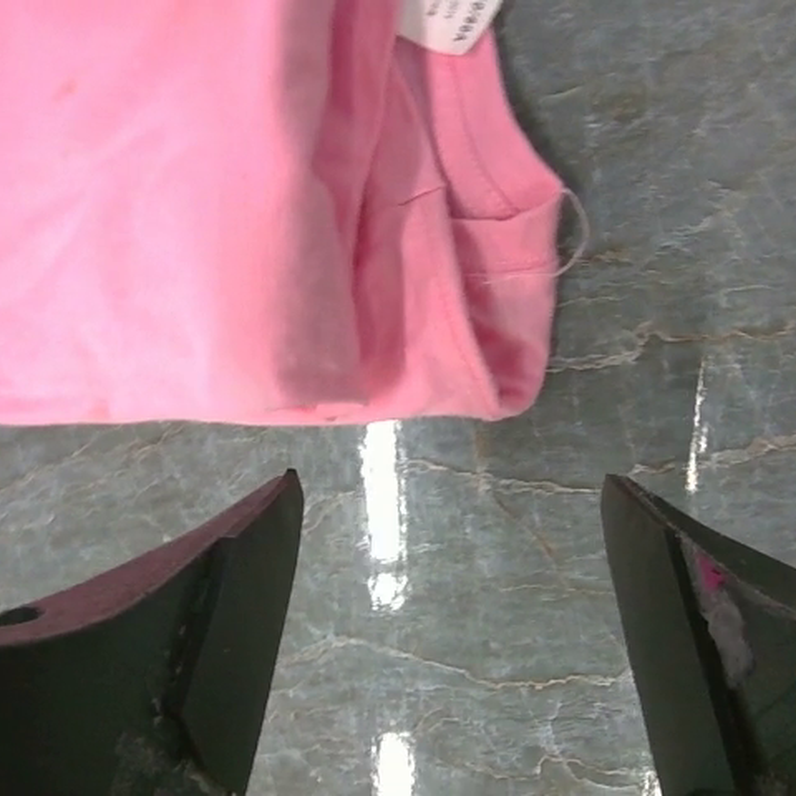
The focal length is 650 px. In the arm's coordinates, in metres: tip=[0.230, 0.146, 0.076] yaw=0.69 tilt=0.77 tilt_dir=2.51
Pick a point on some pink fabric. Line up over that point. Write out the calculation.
Pink fabric: at (254, 211)
Spot straight below the gripper: (499, 438)
Offset right in the picture ≈ -0.050 m
Offset up in the picture ≈ 0.065 m
Picture right, in the arm's axes = (cos(yaw), sin(yaw)) = (cos(0.69), sin(0.69)) = (0.771, 0.637)
Picture up, in the arm's axes = (-sin(yaw), cos(yaw)) = (-0.637, 0.771)
Move = offset right × picture right + offset up × picture up = -0.050 × (0.771, 0.637) + 0.065 × (-0.637, 0.771) = (-0.080, 0.018) m
New position = tip + move = (0.230, 0.146) + (-0.080, 0.018) = (0.150, 0.164) m
Length of the move = √((-0.080)² + 0.018²) = 0.082 m
Already lined up (within 0.02 m)? 0.082 ≥ 0.02, so no
